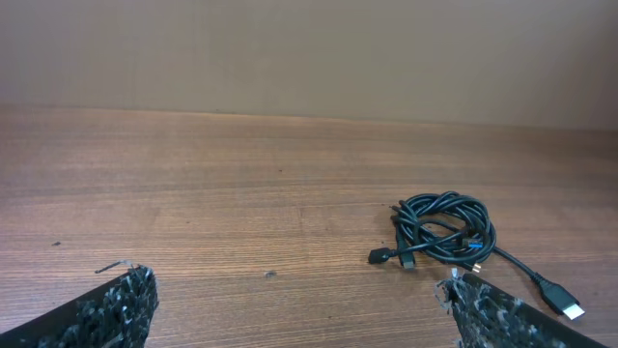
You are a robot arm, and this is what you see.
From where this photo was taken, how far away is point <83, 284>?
about 27.0 centimeters
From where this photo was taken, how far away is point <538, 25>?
about 59.3 centimeters
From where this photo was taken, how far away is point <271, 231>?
about 35.1 centimeters
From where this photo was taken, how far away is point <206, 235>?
about 33.4 centimeters
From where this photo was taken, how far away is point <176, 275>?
about 29.0 centimeters
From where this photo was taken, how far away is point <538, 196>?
about 47.7 centimeters
